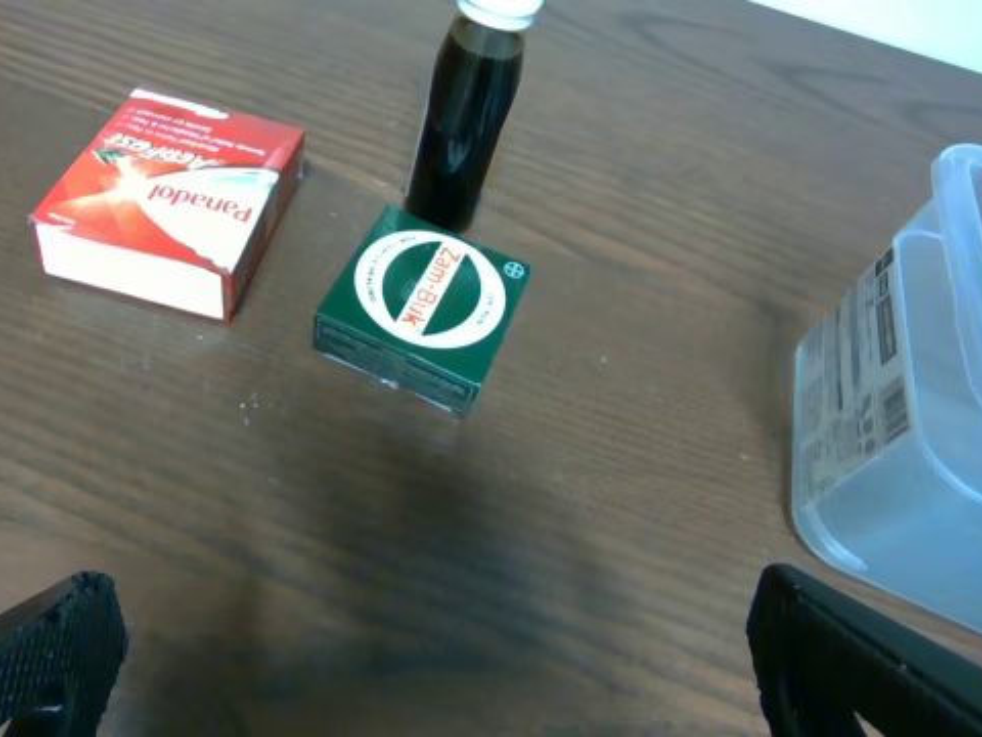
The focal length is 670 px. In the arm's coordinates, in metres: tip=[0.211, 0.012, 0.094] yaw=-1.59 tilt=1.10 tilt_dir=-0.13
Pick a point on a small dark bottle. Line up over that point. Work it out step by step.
Small dark bottle: pixel (481, 58)
Spot straight below the gripper: (336, 721)
Error right in the image ≈ 0.027 m
Error up in the image ≈ 0.198 m
Image right, in the arm's axes = (cos(yaw), sin(yaw)) = (cos(-1.59), sin(-1.59)) = (-0.019, -1.000)
Image up, in the arm's axes = (-sin(yaw), cos(yaw)) = (1.000, -0.019)
Move = error right * image right + error up * image up = 0.027 * (-0.019, -1.000) + 0.198 * (1.000, -0.019) = (0.197, -0.031) m
Goal = tip + move = (0.211, 0.012) + (0.197, -0.031) = (0.408, -0.019) m
Length of the move = sqrt(0.197^2 + (-0.031)^2) = 0.199 m
Lined up before the move (within 0.02 m)? 0.199 >= 0.02, so no
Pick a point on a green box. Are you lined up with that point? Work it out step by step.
Green box: pixel (412, 316)
Spot straight below the gripper: (336, 721)
Error right in the image ≈ 0.015 m
Error up in the image ≈ 0.124 m
Image right, in the arm's axes = (cos(yaw), sin(yaw)) = (cos(-1.59), sin(-1.59)) = (-0.019, -1.000)
Image up, in the arm's axes = (-sin(yaw), cos(yaw)) = (1.000, -0.019)
Move = error right * image right + error up * image up = 0.015 * (-0.019, -1.000) + 0.124 * (1.000, -0.019) = (0.124, -0.017) m
Goal = tip + move = (0.211, 0.012) + (0.124, -0.017) = (0.335, -0.005) m
Length of the move = sqrt(0.124^2 + (-0.017)^2) = 0.125 m
Lined up (within 0.02 m)? 0.125 >= 0.02, so no
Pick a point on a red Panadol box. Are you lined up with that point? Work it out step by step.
Red Panadol box: pixel (158, 213)
Spot straight below the gripper: (336, 721)
Error right in the image ≈ -0.078 m
Error up in the image ≈ 0.153 m
Image right, in the arm's axes = (cos(yaw), sin(yaw)) = (cos(-1.59), sin(-1.59)) = (-0.019, -1.000)
Image up, in the arm's axes = (-sin(yaw), cos(yaw)) = (1.000, -0.019)
Move = error right * image right + error up * image up = -0.078 * (-0.019, -1.000) + 0.153 * (1.000, -0.019) = (0.154, 0.075) m
Goal = tip + move = (0.211, 0.012) + (0.154, 0.075) = (0.365, 0.087) m
Length of the move = sqrt(0.154^2 + 0.075^2) = 0.171 m
Lined up (within 0.02 m)? 0.171 >= 0.02, so no
